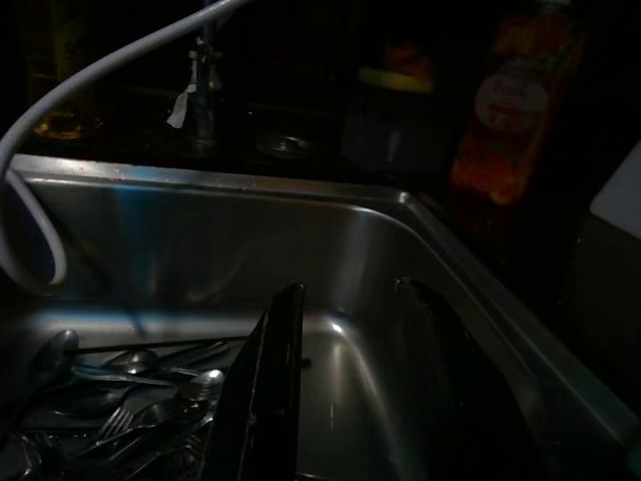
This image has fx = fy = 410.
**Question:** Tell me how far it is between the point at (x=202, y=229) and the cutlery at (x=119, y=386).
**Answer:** 19.8 centimetres.

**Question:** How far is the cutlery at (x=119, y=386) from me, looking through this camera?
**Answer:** 45.0 centimetres.

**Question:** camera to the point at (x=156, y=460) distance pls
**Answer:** 39.2 centimetres.

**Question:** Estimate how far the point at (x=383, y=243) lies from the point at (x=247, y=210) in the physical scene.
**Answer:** 16.7 centimetres.

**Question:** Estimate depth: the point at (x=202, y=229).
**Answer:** 49.0 centimetres.

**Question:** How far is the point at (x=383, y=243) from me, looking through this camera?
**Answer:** 48.9 centimetres.

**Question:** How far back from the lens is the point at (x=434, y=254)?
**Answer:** 41.5 centimetres.

